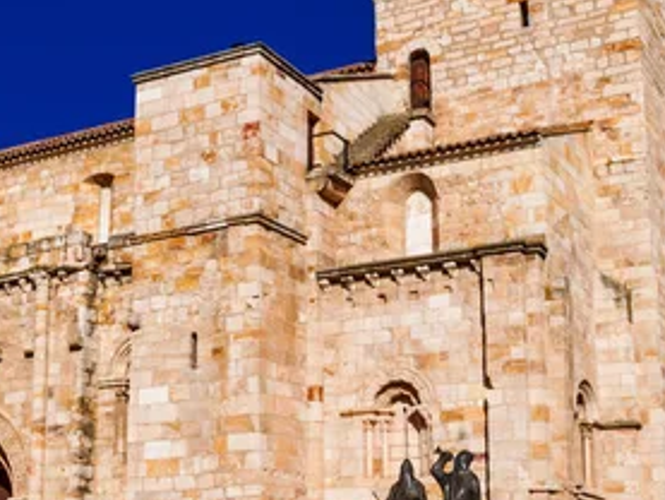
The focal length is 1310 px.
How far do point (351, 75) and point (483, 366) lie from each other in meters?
6.76

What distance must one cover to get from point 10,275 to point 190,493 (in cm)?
582

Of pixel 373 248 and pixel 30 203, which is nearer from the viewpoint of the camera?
pixel 373 248

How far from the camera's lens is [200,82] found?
2043 centimetres

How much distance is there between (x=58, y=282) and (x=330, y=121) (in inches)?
206

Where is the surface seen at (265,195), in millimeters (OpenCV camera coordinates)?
(-1003, -808, 19555)

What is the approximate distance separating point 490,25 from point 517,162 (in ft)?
16.7

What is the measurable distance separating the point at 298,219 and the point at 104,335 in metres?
3.80

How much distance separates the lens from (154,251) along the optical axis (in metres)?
20.0

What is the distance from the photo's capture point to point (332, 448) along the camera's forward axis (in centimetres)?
1984

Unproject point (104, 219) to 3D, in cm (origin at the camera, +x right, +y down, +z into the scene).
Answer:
(-412, -54, 2367)

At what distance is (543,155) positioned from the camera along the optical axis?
19496 mm

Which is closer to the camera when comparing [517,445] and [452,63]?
[517,445]

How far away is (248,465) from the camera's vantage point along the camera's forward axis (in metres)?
18.3

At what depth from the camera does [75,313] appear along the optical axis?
2139 centimetres

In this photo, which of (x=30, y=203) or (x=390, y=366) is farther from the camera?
(x=30, y=203)

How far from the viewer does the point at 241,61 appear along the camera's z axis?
2006cm

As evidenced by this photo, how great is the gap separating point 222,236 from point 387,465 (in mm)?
4175

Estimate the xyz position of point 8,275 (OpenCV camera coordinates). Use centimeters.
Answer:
(-550, 42, 2225)

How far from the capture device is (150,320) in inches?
775

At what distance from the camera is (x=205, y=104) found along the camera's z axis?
66.5ft
